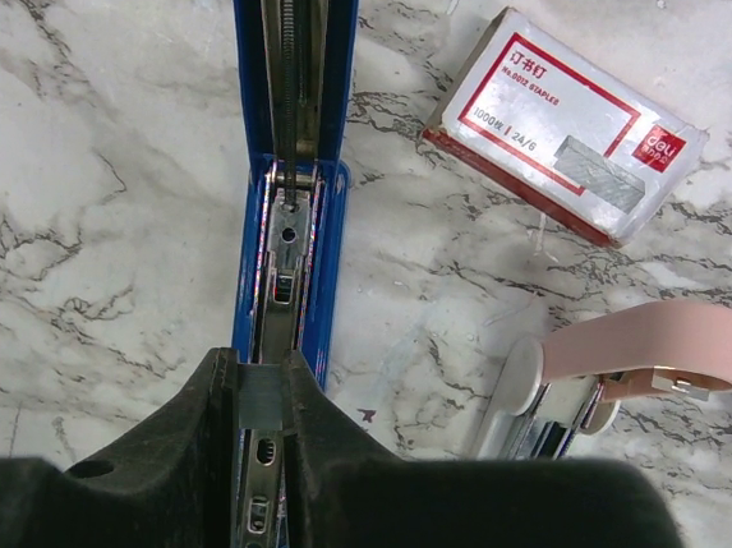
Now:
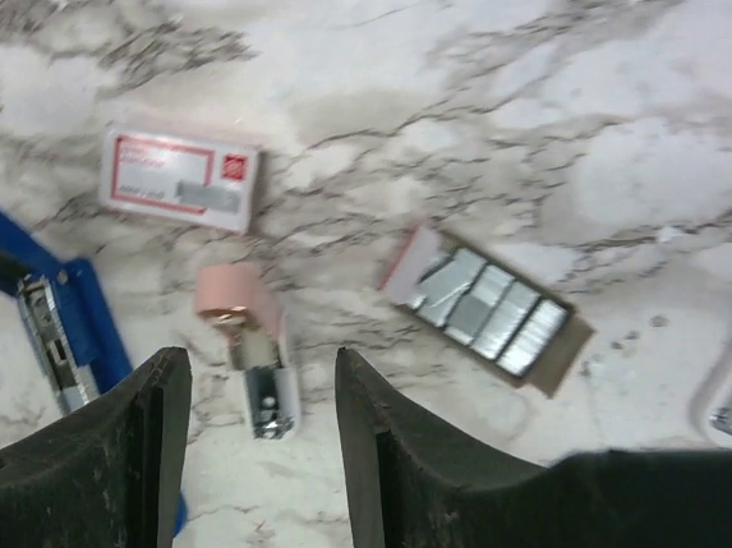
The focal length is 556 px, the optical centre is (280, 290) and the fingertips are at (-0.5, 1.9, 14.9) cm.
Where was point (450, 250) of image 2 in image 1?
out of view
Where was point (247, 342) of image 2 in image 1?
[556, 387]
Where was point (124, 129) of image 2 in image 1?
[525, 26]
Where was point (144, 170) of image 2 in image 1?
[525, 99]
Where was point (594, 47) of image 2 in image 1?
out of view
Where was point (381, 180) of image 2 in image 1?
out of view
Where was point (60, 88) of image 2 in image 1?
out of view
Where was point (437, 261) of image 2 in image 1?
out of view
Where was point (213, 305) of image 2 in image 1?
[716, 372]
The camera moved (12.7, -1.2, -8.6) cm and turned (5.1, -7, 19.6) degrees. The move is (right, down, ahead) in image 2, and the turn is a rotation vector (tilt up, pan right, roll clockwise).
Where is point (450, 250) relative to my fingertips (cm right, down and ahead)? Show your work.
Same point in image 1: out of view, so can't triangulate
Estimated depth ~ 23.7 cm
Right of the camera = (x - centre x) * depth / focal length = (450 - 280) * 23.7 / 556 = 7.2 cm
Down from the camera = (y - centre y) * depth / focal length = (250 - 290) * 23.7 / 556 = -1.7 cm
From the fingertips = (right, down, depth) - fingertips = (7.2, -1.7, 23.7) - (-0.5, 1.9, 14.9) = (7.7, -3.6, 8.8) cm
If I closed now, would that point be between the fingertips? no
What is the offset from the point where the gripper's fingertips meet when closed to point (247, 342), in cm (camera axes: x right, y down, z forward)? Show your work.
Same point in image 1: (556, 387)
Lens distortion: small
With the camera's turn undone = (556, 387) rotated by (-5.1, 7, -19.6) degrees = (677, 327)
Disparity in x = 677 - 247 = 430 px
Pixels from centre = 677 - 280 = 397 px
Depth = (focal length * move right - pixels from centre * move ahead) / disparity = (556 * 12.7 - 397 * (-8.6)) / 430 = (7061.2 - (-3414.2)) / 430 = 10475.4 / 430 = 24.4 cm
Right of the camera = (x - centre x) * depth / focal length = (247 - 280) * 24.4 / 556 = -1.4 cm
Down from the camera = (y - centre y) * depth / focal length = (342 - 290) * 24.4 / 556 = 2.3 cm
From the fingertips = (right, down, depth) - fingertips = (-1.4, 2.3, 24.4) - (-0.5, 1.9, 14.9) = (-0.9, 0.4, 9.5) cm
If I closed now, would that point be between the fingertips? no
